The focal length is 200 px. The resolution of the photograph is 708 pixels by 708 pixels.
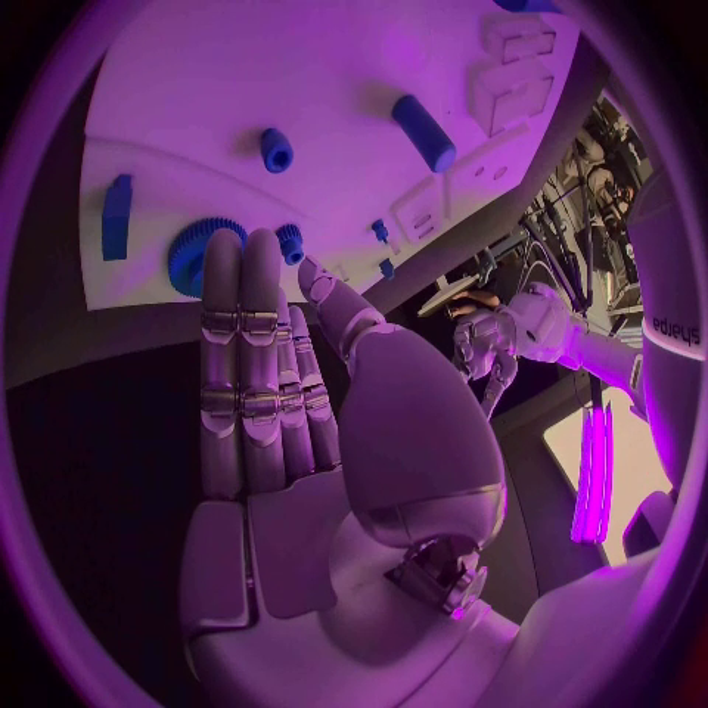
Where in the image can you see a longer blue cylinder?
[425, 132]

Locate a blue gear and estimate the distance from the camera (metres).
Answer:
[199,252], 0.099 metres

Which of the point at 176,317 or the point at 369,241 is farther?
the point at 369,241

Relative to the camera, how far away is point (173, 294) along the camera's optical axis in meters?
0.127

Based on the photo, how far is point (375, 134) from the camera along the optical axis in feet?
0.302

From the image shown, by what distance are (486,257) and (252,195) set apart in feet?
4.769

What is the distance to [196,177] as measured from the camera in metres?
0.068

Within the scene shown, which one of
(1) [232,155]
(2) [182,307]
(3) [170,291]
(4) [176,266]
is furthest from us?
(2) [182,307]

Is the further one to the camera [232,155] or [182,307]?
[182,307]

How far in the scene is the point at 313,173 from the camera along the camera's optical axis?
0.340ft

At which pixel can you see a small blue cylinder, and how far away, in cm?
[276, 149], 6.3 cm

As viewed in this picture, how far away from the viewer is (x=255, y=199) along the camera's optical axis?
10.3cm

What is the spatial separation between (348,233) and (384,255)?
10.8 centimetres

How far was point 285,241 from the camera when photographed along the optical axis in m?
0.140

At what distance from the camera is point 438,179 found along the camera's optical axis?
0.510ft

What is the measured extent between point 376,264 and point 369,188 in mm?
158

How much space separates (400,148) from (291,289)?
16.4 centimetres

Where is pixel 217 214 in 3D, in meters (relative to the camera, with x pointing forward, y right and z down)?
(0.095, -0.079, -0.068)

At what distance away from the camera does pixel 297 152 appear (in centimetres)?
8.4

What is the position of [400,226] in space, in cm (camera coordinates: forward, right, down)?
(21.5, 6.2, -12.1)
